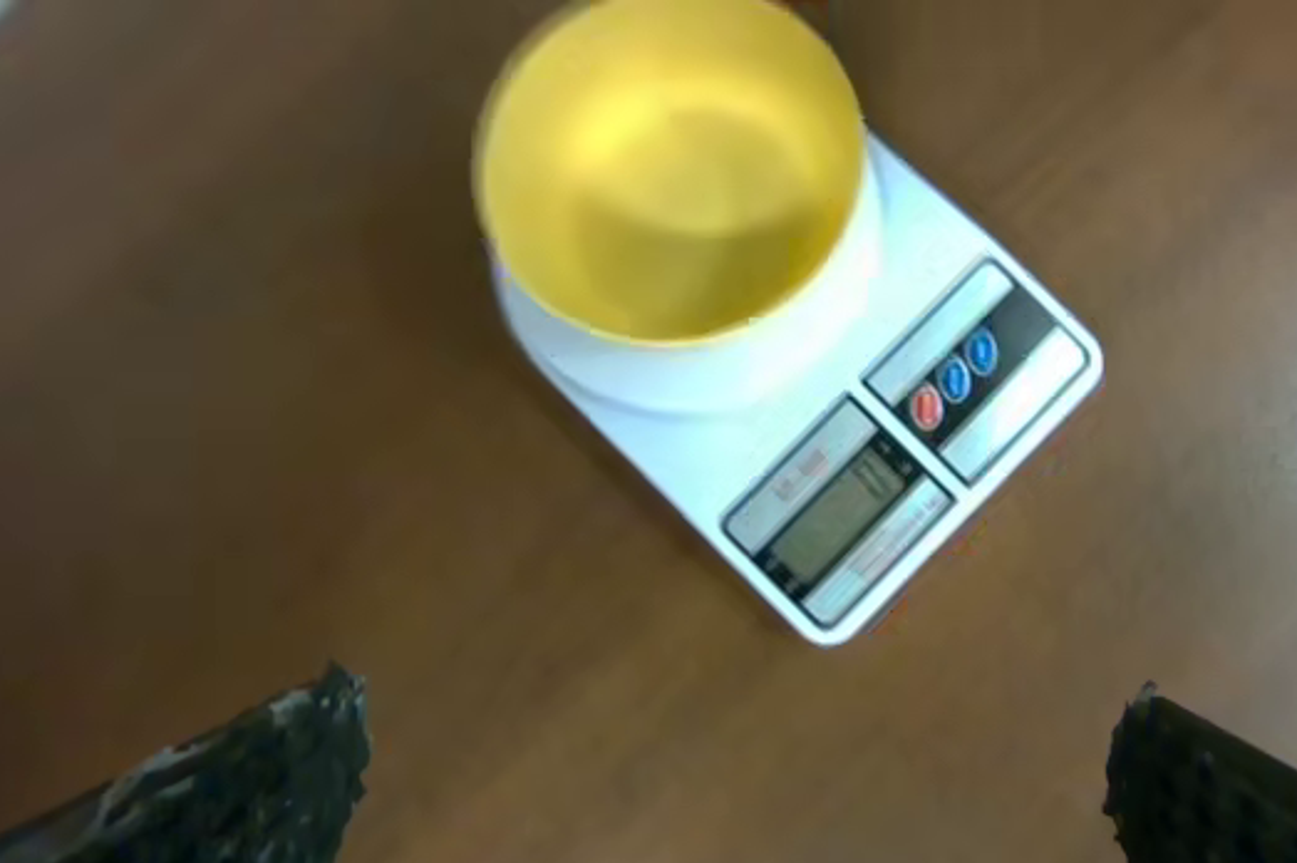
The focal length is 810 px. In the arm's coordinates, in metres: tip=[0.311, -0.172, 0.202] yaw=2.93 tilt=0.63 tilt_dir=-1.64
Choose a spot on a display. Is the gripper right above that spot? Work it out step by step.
Display: pixel (844, 509)
Where the gripper would land: (804, 632)
Error right in the image ~ 0.014 m
Error up in the image ~ 0.044 m
Image right, in the arm's axes = (cos(yaw), sin(yaw)) = (cos(2.93), sin(2.93)) = (-0.978, 0.210)
Image up, in the arm's axes = (-sin(yaw), cos(yaw)) = (-0.210, -0.978)
Move = error right * image right + error up * image up = 0.014 * (-0.978, 0.210) + 0.044 * (-0.210, -0.978) = (-0.023, -0.040) m
New position = tip + move = (0.311, -0.172) + (-0.023, -0.040) = (0.288, -0.212) m
Distance to move = sqrt((-0.023)**2 + (-0.040)**2) = 0.046 m
Lined up (within 0.02 m)? 0.046 >= 0.02, so no
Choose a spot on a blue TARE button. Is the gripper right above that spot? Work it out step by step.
Blue TARE button: pixel (956, 373)
Where the gripper would land: (804, 632)
Error right in the image ~ 0.056 m
Error up in the image ~ 0.094 m
Image right, in the arm's axes = (cos(yaw), sin(yaw)) = (cos(2.93), sin(2.93)) = (-0.978, 0.210)
Image up, in the arm's axes = (-sin(yaw), cos(yaw)) = (-0.210, -0.978)
Move = error right * image right + error up * image up = 0.056 * (-0.978, 0.210) + 0.094 * (-0.210, -0.978) = (-0.075, -0.080) m
New position = tip + move = (0.311, -0.172) + (-0.075, -0.080) = (0.236, -0.252) m
Distance to move = sqrt((-0.075)**2 + (-0.080)**2) = 0.110 m
Lined up (within 0.02 m)? 0.110 >= 0.02, so no
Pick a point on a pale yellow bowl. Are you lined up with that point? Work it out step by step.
Pale yellow bowl: pixel (668, 145)
Where the gripper would land: (804, 632)
Error right in the image ~ -0.048 m
Error up in the image ~ 0.176 m
Image right, in the arm's axes = (cos(yaw), sin(yaw)) = (cos(2.93), sin(2.93)) = (-0.978, 0.210)
Image up, in the arm's axes = (-sin(yaw), cos(yaw)) = (-0.210, -0.978)
Move = error right * image right + error up * image up = -0.048 * (-0.978, 0.210) + 0.176 * (-0.210, -0.978) = (0.010, -0.182) m
New position = tip + move = (0.311, -0.172) + (0.010, -0.182) = (0.321, -0.354) m
Distance to move = sqrt(0.010**2 + (-0.182)**2) = 0.182 m
Lined up (within 0.02 m)? 0.182 >= 0.02, so no
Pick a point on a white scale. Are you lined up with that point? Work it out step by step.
White scale: pixel (829, 432)
Where the gripper would land: (804, 632)
Error right in the image ~ 0.009 m
Error up in the image ~ 0.072 m
Image right, in the arm's axes = (cos(yaw), sin(yaw)) = (cos(2.93), sin(2.93)) = (-0.978, 0.210)
Image up, in the arm's axes = (-sin(yaw), cos(yaw)) = (-0.210, -0.978)
Move = error right * image right + error up * image up = 0.009 * (-0.978, 0.210) + 0.072 * (-0.210, -0.978) = (-0.024, -0.069) m
New position = tip + move = (0.311, -0.172) + (-0.024, -0.069) = (0.287, -0.241) m
Distance to move = sqrt((-0.024)**2 + (-0.069)**2) = 0.073 m
Lined up (within 0.02 m)? 0.073 >= 0.02, so no
